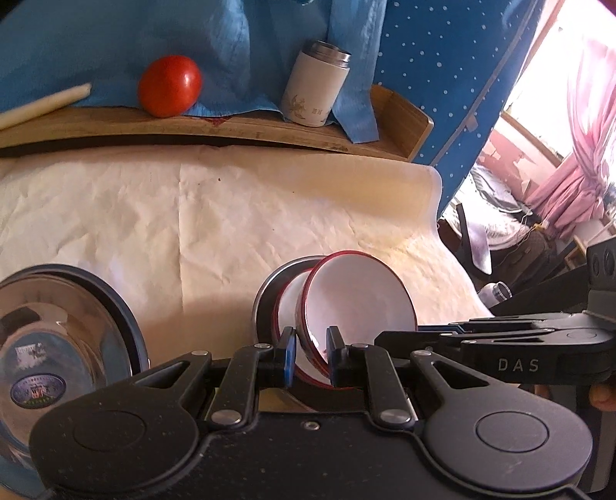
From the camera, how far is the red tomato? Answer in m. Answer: 0.222m
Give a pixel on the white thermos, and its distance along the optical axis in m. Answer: x=314, y=90, 0.300m
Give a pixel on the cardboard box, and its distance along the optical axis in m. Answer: not in frame
